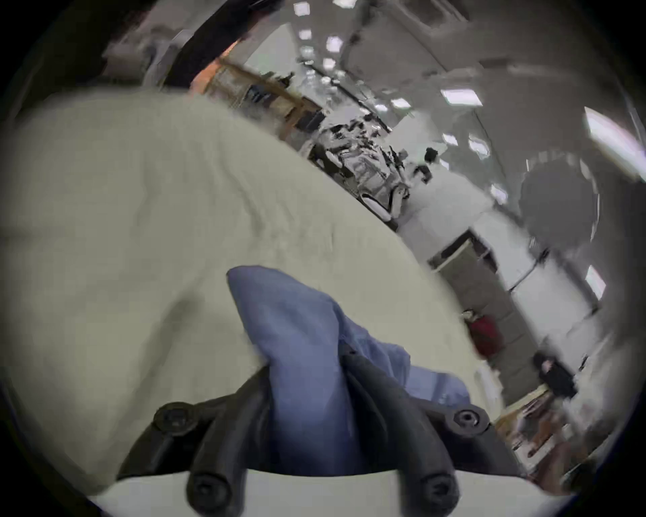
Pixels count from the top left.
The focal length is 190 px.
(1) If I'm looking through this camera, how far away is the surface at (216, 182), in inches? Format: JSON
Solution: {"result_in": 10.7}
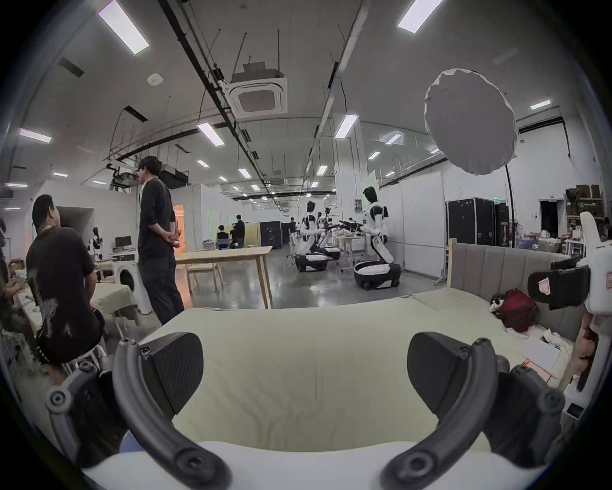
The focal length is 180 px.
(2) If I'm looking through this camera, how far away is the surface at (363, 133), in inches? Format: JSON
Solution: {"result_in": 255.5}
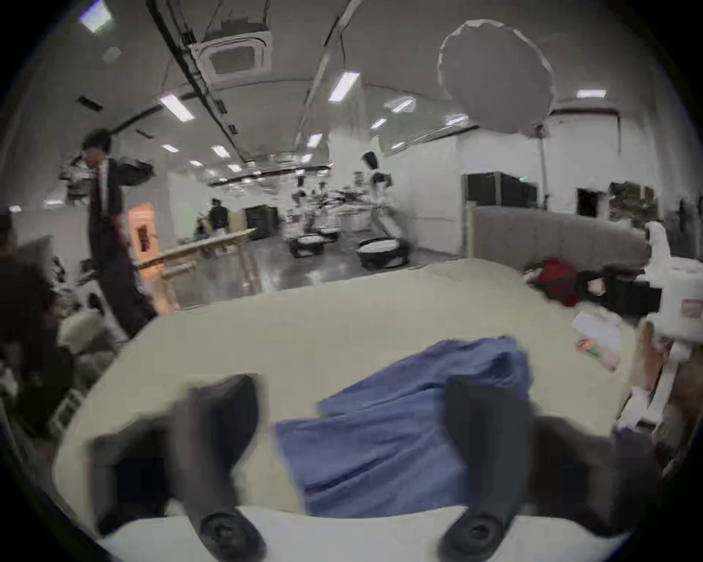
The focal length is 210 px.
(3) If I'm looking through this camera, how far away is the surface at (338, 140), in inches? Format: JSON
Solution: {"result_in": 198.8}
